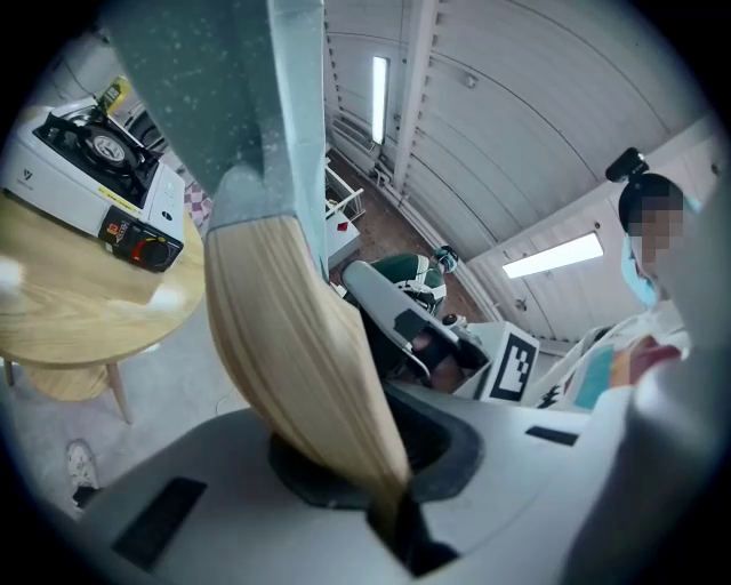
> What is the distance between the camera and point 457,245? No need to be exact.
Approx. 113 inches.
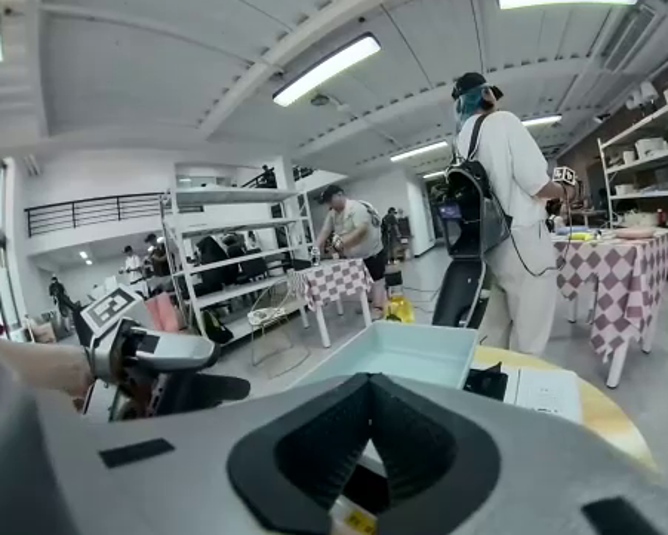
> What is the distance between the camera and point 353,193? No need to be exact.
Approx. 232 inches.
